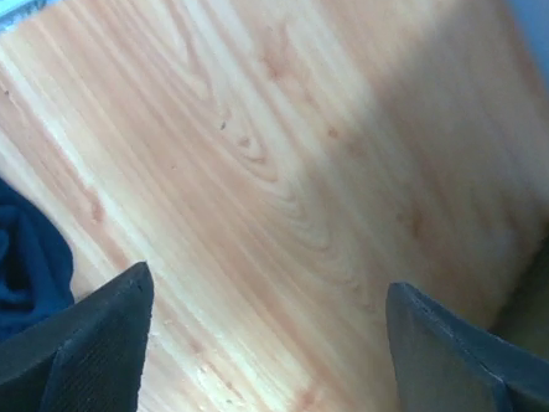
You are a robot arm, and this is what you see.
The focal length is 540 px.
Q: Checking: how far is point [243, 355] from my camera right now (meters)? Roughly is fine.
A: 0.37m
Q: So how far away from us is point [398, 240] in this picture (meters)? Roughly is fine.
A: 0.45m
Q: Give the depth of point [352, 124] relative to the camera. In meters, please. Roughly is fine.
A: 0.43m
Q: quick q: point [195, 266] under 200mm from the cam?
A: No
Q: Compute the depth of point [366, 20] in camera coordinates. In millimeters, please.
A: 441mm
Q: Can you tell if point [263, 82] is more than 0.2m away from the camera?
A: Yes
